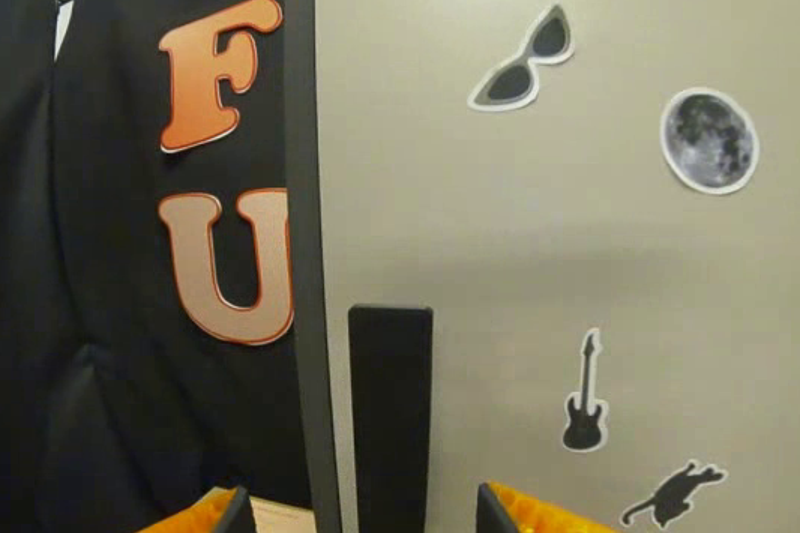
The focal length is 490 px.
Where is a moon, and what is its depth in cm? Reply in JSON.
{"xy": [709, 140], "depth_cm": 13.9}
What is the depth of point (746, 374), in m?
0.152
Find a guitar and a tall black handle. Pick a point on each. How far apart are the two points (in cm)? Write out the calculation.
Guitar: at (583, 397), depth: about 17.5 cm
Tall black handle: at (389, 434), depth: about 18.7 cm
Gap across the image: about 7.8 cm
Depth gap = 18.7 - 17.5 = 1.2 cm
Total distance = sqrt(gap across the image^2 + depth gap^2) = sqrt(7.8^2 + 1.2^2) = 7.9 cm
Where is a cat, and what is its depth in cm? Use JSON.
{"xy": [674, 493], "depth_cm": 17.1}
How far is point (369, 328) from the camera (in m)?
0.183
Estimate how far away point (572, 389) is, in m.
0.175
